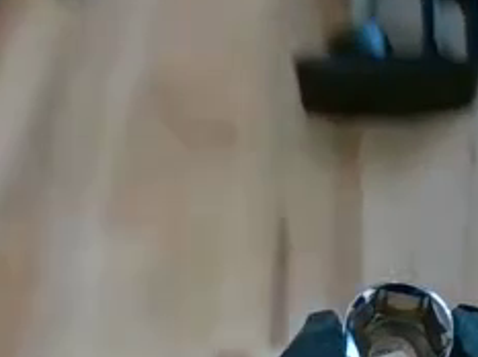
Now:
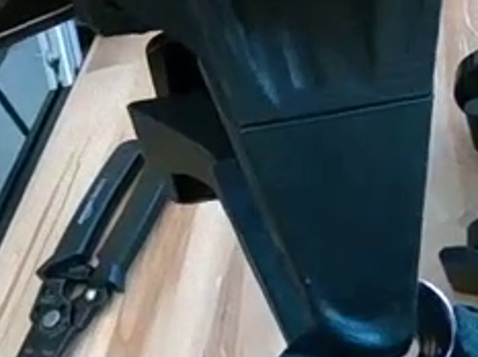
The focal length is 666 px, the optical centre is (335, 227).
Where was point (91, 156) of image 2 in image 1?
out of view
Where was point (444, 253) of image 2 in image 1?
[300, 66]
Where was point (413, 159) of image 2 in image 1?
moved
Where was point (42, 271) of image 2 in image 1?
out of view
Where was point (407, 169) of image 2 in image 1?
moved
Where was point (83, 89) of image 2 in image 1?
out of view
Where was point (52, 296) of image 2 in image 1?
out of view
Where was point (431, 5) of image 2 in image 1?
moved
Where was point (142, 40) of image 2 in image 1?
out of view
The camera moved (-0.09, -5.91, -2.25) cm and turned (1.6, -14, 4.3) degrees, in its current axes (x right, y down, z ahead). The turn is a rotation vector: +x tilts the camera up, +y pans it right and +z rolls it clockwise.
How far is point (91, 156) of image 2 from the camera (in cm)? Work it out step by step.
Same point in image 1: out of view, so can't triangulate
Depth by eye ≈ 39.4 cm
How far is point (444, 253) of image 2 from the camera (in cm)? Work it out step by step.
Same point in image 1: (300, 66)
Lens distortion: small
Without the rotation = (300, 66) rotated by (-1.6, 14, -4.3) degrees = (452, 80)
Parallax in y = 80 - 253 = -173 px
Pixels from centre = 80 - 227 = -147 px
Depth = (focal length · move down - pixels from centre · move ahead) / parallax = (666 · (-5.91) - (-147) · (-2.25)) / (-173) = (-3936.06 - 330.75) / (-173) = -4266.81 / (-173) = 24.7 cm
